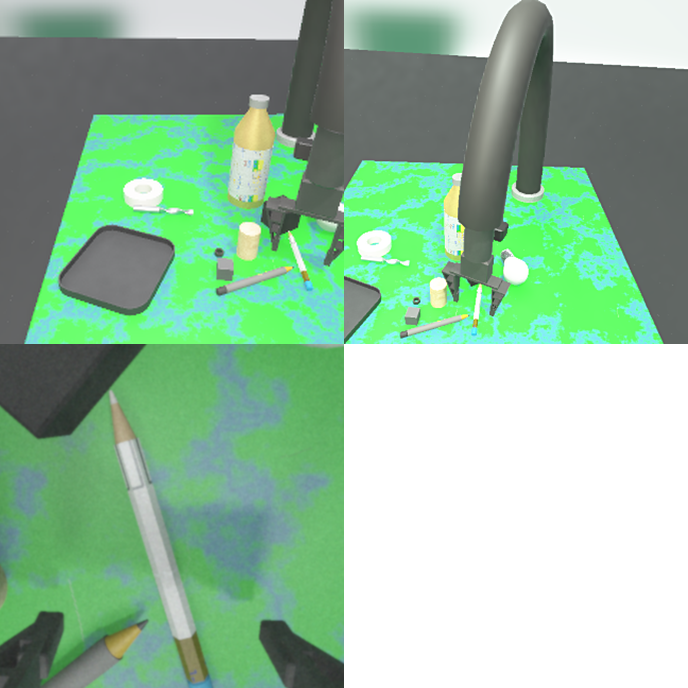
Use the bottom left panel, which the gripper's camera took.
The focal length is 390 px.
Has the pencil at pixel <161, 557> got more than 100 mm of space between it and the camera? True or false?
true

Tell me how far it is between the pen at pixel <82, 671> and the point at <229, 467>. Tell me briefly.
Around 91 mm, point to point.

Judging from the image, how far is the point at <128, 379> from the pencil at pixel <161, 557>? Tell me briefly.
Estimated: 61 mm.

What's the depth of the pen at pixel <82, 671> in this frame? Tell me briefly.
Roughly 143 mm from the viewpoint.

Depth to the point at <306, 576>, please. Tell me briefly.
149 mm, roughly.

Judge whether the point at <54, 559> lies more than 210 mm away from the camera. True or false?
false

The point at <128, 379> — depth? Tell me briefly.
About 130 mm from the camera.

